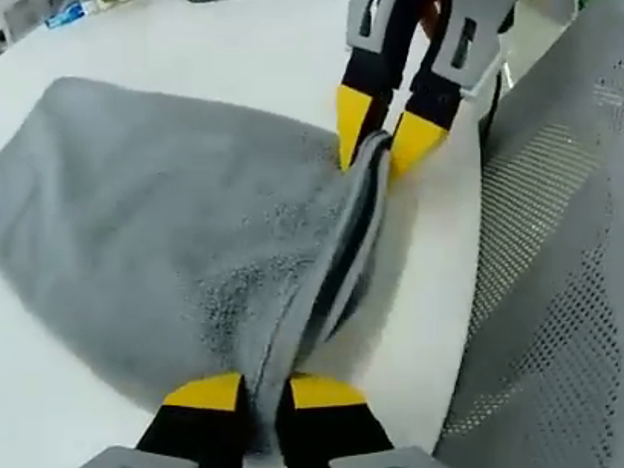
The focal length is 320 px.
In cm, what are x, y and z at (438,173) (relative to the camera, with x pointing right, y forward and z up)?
(8.2, 19.7, 3.8)

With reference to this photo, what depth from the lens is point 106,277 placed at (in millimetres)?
139

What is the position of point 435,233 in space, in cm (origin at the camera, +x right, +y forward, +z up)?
(6.9, 17.3, 0.0)

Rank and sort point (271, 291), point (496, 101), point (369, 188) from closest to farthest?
point (271, 291) → point (369, 188) → point (496, 101)

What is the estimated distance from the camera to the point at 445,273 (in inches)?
6.27

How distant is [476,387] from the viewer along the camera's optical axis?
0.403ft

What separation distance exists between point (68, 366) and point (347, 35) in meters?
0.231

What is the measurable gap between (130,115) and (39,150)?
8.7 centimetres

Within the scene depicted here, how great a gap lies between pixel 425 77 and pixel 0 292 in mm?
288

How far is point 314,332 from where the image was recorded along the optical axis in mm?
137

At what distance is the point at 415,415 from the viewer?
121 mm

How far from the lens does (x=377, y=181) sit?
0.524ft

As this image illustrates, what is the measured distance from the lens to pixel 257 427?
9.9 centimetres

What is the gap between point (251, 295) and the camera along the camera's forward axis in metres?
0.138

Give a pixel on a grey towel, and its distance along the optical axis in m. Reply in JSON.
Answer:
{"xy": [158, 214], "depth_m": 0.162}

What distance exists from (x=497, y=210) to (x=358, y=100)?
0.347ft

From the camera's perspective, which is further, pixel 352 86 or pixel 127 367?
pixel 352 86

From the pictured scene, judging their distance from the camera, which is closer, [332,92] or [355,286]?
[355,286]
